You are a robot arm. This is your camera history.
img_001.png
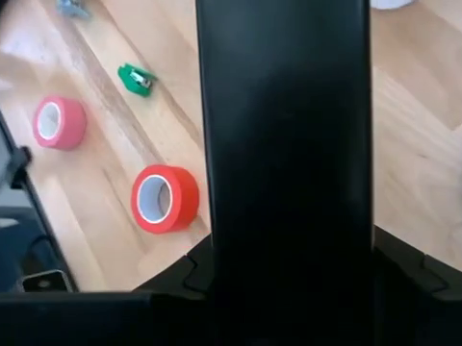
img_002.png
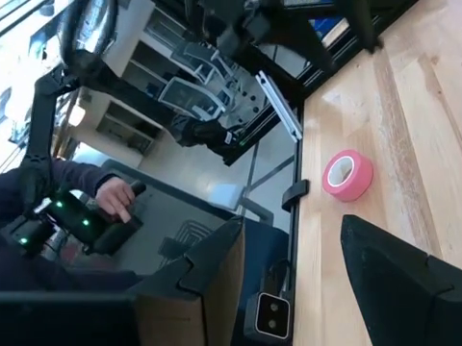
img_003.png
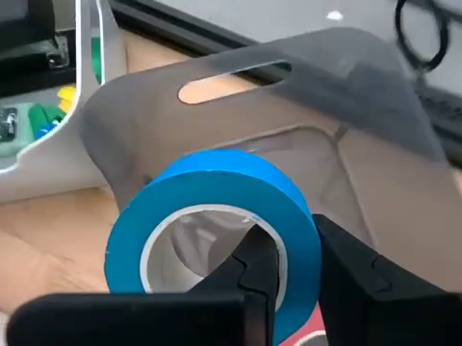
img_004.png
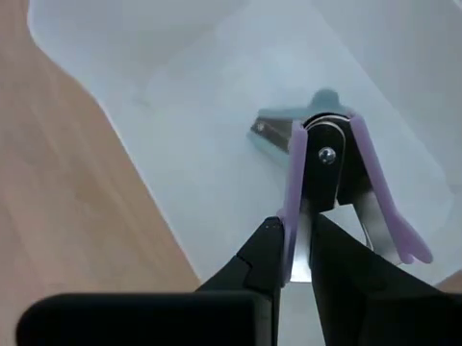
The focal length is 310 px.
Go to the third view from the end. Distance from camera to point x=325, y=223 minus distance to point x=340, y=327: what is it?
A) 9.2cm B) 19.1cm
A) 9.2cm
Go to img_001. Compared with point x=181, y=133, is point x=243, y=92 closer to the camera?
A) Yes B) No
A) Yes
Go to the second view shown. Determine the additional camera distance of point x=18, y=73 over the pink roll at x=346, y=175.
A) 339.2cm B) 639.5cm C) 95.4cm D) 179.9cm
A) 339.2cm
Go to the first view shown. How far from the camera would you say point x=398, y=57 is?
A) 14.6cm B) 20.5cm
B) 20.5cm
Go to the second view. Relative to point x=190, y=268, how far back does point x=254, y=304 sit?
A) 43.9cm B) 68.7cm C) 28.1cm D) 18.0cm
C) 28.1cm
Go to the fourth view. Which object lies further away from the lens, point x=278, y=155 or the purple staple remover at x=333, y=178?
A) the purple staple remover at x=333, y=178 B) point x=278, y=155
B) point x=278, y=155
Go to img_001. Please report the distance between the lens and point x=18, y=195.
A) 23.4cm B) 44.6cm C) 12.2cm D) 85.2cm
B) 44.6cm
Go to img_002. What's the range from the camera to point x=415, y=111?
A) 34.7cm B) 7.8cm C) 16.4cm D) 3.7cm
A) 34.7cm
